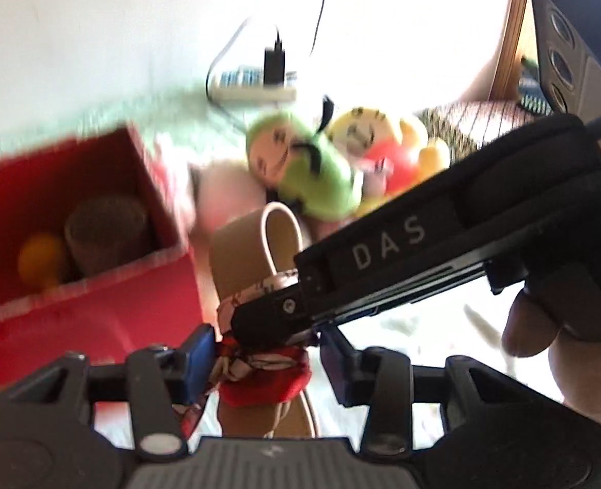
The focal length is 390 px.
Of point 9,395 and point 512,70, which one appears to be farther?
point 512,70

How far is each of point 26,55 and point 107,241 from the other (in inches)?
17.79

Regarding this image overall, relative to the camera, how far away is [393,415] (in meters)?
0.07

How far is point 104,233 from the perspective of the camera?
35.6cm

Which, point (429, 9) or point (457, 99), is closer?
point (429, 9)

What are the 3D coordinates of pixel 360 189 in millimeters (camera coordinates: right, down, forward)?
(57, -52, 356)

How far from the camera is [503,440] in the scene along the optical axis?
5.8 centimetres

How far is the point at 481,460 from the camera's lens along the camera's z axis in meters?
0.05

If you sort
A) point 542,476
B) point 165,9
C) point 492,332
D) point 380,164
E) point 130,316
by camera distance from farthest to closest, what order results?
point 165,9 > point 380,164 > point 492,332 > point 130,316 > point 542,476

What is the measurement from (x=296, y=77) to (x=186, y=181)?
1.372 ft

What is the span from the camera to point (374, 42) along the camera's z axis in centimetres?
87.1

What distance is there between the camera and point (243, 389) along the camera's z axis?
0.450ft

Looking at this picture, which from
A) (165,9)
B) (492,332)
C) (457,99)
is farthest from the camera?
(457,99)

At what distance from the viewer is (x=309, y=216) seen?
36.1cm

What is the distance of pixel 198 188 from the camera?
35.9 cm

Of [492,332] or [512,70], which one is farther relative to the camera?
[512,70]

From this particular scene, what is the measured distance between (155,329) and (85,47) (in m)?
0.60

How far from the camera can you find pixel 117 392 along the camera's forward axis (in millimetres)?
88

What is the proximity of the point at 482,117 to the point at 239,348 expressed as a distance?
47.50 inches

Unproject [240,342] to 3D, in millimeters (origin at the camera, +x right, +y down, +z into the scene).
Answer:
(-21, 34, 130)

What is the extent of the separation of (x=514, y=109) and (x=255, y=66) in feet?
3.25

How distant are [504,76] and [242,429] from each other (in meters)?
1.49

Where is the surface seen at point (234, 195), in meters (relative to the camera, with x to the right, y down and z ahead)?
(-0.061, -0.046, 0.354)
